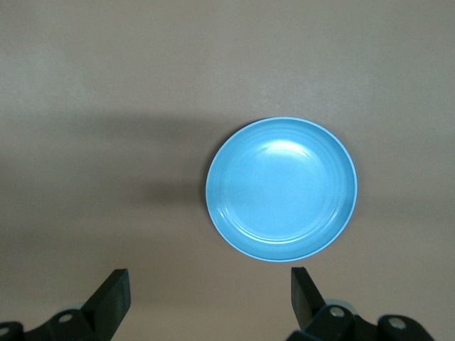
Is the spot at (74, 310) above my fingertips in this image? No.
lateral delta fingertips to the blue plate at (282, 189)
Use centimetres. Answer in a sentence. The side-to-side move that centers the gripper on the blue plate at (282, 189) is 8.6 cm right.
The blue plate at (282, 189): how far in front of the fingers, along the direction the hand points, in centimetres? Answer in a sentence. The forward distance from the fingertips along the gripper's axis to the blue plate at (282, 189) is 21.4 cm.
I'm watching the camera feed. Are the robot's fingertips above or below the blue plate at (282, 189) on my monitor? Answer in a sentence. The robot's fingertips appear below the blue plate at (282, 189) in the image.
